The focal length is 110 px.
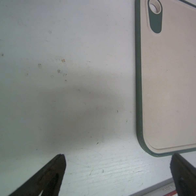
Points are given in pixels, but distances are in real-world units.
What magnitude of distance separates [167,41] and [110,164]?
21.5cm

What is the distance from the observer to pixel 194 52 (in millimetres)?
192

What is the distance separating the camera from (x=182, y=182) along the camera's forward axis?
0.232ft

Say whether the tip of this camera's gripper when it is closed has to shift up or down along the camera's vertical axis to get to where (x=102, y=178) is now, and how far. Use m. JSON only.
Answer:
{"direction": "down", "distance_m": 0.052}

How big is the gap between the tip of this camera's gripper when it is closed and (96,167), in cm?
7.0

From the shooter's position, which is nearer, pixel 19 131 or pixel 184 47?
pixel 19 131

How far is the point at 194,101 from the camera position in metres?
0.182

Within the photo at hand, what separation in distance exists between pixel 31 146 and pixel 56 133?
0.090 ft

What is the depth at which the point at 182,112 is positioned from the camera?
17.5 centimetres

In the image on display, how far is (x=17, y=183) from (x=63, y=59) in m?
0.141

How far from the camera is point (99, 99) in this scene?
0.157 m

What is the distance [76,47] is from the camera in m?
0.158

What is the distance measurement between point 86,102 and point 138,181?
0.134m

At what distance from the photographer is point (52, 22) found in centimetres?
15.6

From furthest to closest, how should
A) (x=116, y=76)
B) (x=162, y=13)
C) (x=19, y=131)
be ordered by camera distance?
(x=162, y=13) > (x=116, y=76) > (x=19, y=131)

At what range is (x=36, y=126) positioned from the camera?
14.4 cm

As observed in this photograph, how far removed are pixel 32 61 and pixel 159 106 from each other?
0.617ft

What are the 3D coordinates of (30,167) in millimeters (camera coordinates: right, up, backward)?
(-73, -72, -140)

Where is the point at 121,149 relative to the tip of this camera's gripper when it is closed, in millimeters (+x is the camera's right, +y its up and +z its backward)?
(16, -21, -63)

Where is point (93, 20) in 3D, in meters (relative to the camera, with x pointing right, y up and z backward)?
(-0.006, 0.108, -0.165)

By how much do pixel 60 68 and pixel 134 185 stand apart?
187 millimetres

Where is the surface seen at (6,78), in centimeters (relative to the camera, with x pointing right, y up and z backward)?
(-9.9, 2.0, -14.4)

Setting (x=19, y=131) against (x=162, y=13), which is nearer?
(x=19, y=131)

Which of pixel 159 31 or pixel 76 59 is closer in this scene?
pixel 76 59

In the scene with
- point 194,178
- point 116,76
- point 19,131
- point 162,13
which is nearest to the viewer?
point 194,178

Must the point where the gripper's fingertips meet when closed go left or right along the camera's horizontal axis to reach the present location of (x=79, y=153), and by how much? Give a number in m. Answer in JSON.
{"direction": "left", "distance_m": 0.041}

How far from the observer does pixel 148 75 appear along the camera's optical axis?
6.64 inches
